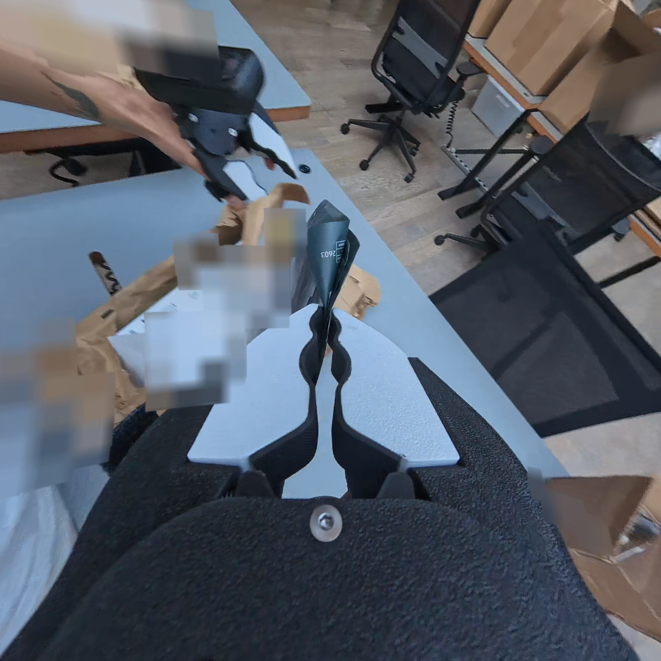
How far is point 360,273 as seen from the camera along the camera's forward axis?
0.632 metres

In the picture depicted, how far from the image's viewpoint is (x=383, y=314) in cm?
64.7

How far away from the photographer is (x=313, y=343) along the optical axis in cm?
10.0

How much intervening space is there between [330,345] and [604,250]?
402.8cm

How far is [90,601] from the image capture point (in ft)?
0.131

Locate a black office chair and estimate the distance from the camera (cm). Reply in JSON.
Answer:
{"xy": [558, 339], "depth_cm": 62.0}

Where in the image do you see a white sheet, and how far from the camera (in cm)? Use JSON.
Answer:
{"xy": [128, 343], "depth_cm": 40.4}

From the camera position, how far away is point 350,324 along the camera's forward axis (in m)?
0.110

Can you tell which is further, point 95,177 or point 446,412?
point 95,177

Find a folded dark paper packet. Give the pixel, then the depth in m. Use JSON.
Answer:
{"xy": [331, 250], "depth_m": 0.129}

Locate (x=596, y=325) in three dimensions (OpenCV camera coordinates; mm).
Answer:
(543, -11, 567)

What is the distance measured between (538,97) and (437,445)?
245.1 centimetres

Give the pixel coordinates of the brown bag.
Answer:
[257, 211]

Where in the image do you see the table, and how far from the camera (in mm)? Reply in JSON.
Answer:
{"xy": [89, 221], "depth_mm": 512}

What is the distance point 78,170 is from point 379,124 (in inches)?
75.84

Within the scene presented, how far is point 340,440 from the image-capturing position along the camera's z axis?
71 mm

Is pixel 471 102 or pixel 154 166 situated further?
pixel 471 102

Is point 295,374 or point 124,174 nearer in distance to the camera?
point 295,374

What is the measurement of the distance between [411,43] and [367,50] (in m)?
1.804

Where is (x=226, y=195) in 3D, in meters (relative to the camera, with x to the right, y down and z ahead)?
(-0.129, -0.167, 0.343)

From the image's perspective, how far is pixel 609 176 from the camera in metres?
1.156

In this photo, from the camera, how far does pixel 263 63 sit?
703mm
